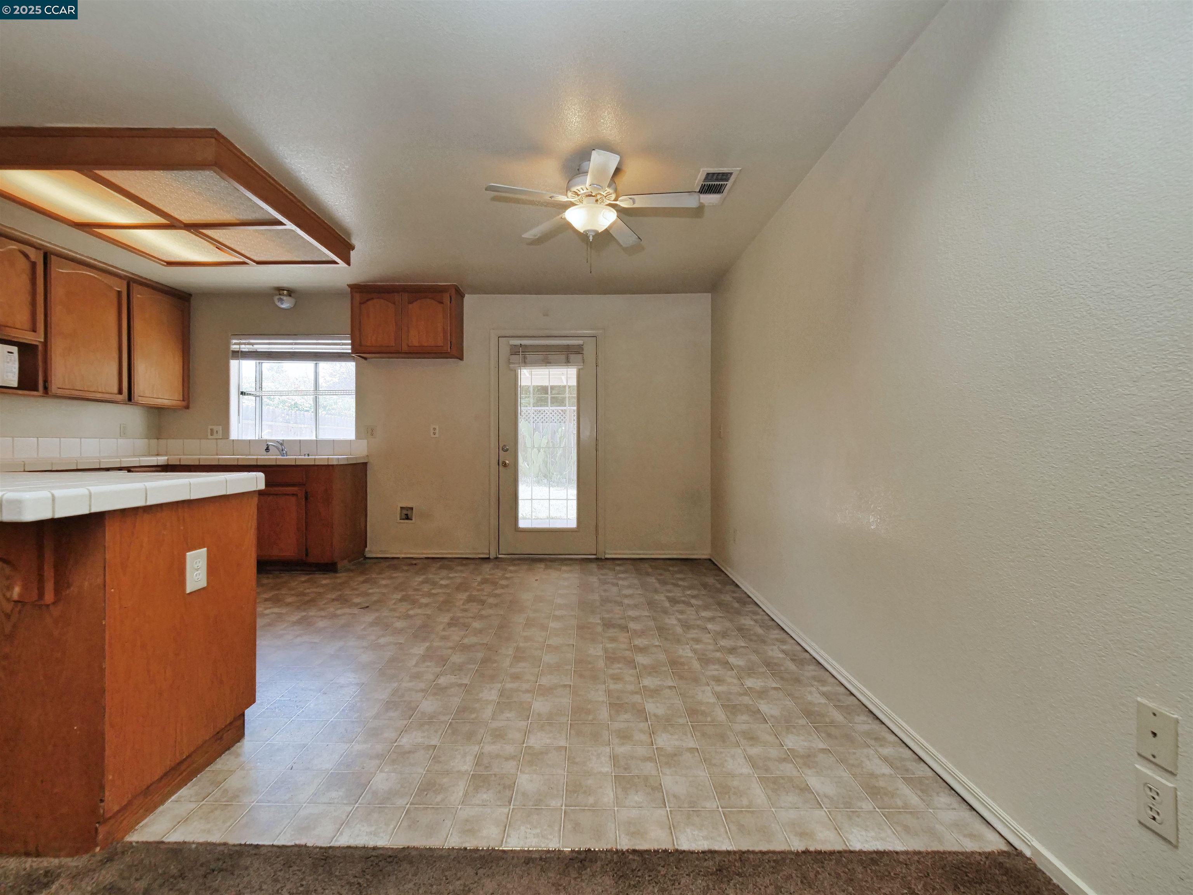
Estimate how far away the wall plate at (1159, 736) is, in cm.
95.3
